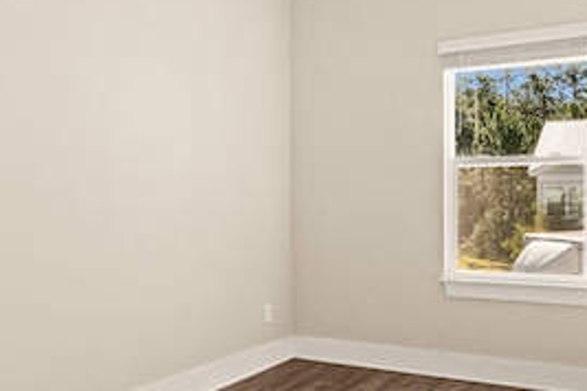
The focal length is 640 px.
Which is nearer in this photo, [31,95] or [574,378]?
[31,95]

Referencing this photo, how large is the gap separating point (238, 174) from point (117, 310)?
123cm

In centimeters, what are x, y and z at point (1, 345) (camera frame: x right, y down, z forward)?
(-120, 63, 277)

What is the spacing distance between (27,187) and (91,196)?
343 mm

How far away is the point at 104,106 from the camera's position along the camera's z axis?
10.7 feet

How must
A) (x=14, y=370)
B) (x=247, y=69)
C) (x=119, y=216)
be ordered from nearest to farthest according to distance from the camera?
(x=14, y=370) → (x=119, y=216) → (x=247, y=69)

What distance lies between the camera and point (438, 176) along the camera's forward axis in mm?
4099

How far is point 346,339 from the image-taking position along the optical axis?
4423 millimetres

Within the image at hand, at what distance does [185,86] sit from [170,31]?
12.2 inches

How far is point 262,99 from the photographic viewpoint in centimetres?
439

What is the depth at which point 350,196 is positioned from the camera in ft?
14.5

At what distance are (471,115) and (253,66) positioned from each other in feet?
4.78

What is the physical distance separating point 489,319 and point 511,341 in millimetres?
184

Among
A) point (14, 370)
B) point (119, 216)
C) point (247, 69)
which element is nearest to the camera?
point (14, 370)

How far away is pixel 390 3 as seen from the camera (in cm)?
426

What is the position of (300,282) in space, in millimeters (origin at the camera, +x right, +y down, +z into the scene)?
(65, 627, 4629)

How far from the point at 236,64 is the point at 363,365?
84.8 inches

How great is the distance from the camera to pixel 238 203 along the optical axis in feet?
13.6

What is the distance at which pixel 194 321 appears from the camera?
149 inches

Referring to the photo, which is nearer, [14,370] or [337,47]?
[14,370]

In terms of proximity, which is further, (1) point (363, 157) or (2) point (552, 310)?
(1) point (363, 157)

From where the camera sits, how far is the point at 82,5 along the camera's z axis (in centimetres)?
314

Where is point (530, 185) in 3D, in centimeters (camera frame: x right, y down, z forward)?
(147, -6, 384)
